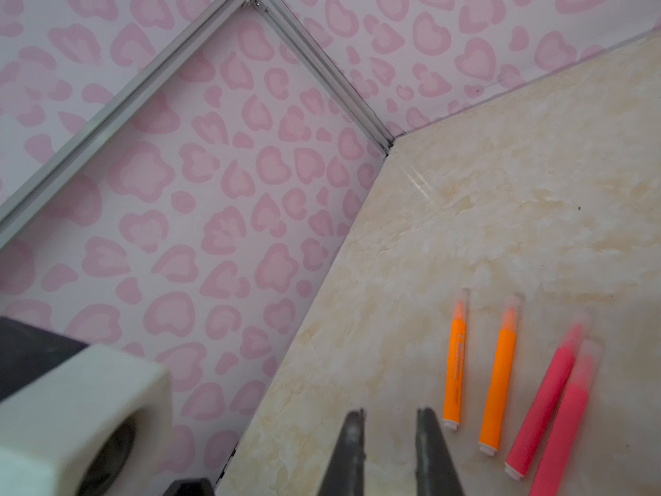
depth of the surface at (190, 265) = 64 cm
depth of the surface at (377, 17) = 61 cm
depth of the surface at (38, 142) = 55 cm
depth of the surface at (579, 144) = 37 cm
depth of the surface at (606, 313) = 26 cm
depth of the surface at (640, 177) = 30 cm
